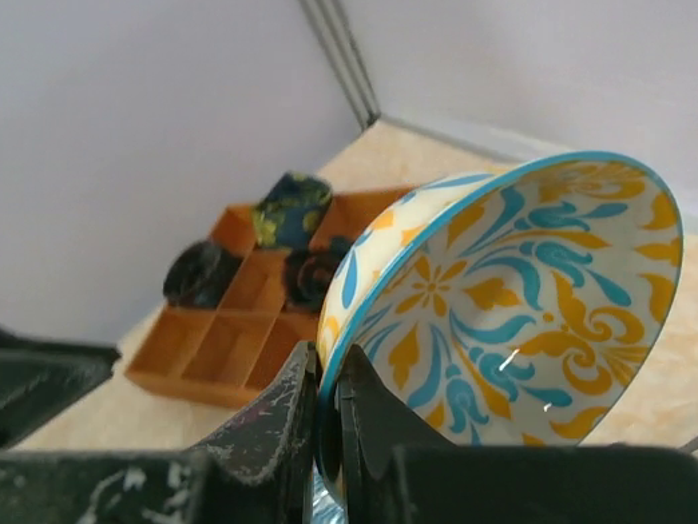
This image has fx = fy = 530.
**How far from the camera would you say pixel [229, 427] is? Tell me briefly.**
Pixel [229, 427] lies at roughly 0.086m from the camera.

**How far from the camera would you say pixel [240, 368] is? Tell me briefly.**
Pixel [240, 368] lies at roughly 0.555m from the camera.

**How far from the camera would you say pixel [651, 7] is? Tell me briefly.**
Pixel [651, 7] lies at roughly 0.394m from the camera.

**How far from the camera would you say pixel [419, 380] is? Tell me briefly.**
Pixel [419, 380] lies at roughly 0.178m from the camera.

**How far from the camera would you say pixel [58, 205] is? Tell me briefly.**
Pixel [58, 205] lies at roughly 0.634m from the camera.

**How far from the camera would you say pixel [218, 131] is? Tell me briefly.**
Pixel [218, 131] lies at roughly 0.712m from the camera.

